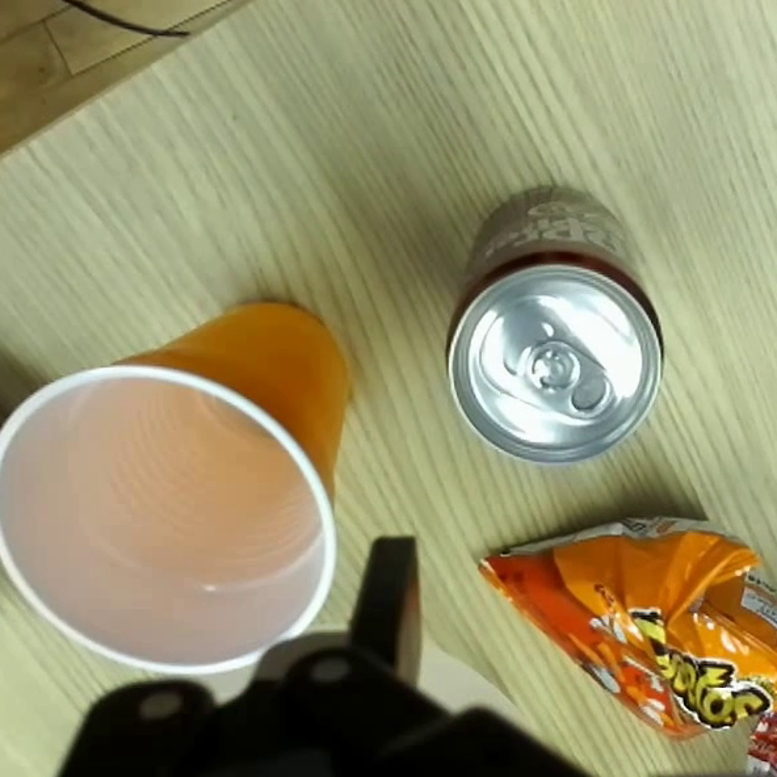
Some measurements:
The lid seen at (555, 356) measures 54 millimetres across.
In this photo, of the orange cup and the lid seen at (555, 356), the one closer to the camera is the lid.
